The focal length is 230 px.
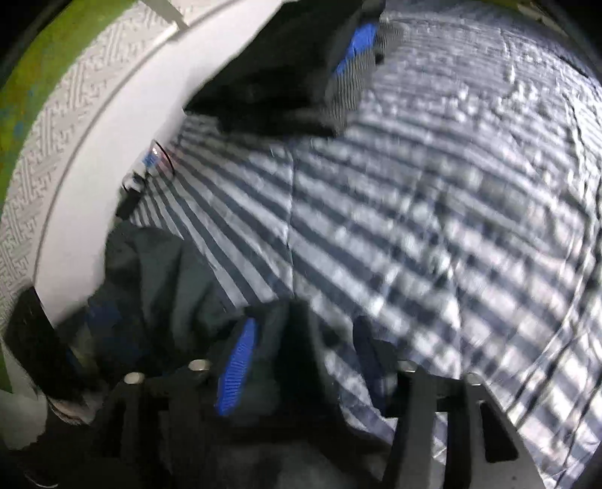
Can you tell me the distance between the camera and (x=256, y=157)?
0.22 metres

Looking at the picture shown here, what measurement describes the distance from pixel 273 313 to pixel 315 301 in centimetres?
2.6

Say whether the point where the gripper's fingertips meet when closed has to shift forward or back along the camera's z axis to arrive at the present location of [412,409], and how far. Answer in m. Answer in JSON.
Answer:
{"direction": "back", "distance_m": 0.077}

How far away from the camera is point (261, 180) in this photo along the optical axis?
20.2 centimetres

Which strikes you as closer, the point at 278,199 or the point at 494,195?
the point at 494,195

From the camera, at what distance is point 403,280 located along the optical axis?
0.12 meters

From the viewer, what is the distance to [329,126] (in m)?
0.17

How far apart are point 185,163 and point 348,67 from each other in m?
0.28

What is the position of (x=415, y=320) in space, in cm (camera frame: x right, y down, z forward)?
(5.9, 3.2, 10.7)

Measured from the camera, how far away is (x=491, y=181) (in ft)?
0.34

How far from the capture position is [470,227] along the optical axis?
0.346 ft

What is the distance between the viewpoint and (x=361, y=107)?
0.579ft

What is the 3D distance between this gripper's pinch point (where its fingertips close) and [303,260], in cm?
4.2

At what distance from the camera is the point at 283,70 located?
5.67 inches

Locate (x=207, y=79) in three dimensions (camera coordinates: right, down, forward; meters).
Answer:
(-0.235, -0.449, 0.409)

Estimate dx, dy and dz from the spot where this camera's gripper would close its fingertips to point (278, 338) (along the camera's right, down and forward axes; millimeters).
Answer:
(-16, 13, 9)

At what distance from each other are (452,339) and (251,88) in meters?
0.24

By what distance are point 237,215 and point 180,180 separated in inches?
7.22

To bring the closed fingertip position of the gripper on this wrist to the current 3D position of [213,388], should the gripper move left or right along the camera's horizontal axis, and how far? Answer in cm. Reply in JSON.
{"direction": "left", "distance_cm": 3.1}

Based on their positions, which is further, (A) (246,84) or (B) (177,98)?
(B) (177,98)

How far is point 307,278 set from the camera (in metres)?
0.14

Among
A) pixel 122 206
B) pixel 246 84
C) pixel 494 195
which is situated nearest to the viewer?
pixel 494 195

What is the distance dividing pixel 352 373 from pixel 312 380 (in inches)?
0.96

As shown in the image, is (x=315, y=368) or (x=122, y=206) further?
(x=122, y=206)

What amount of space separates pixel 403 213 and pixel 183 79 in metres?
0.59

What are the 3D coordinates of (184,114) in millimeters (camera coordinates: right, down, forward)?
(-294, -364, 442)

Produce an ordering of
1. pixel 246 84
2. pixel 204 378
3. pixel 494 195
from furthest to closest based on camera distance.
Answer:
1. pixel 246 84
2. pixel 494 195
3. pixel 204 378
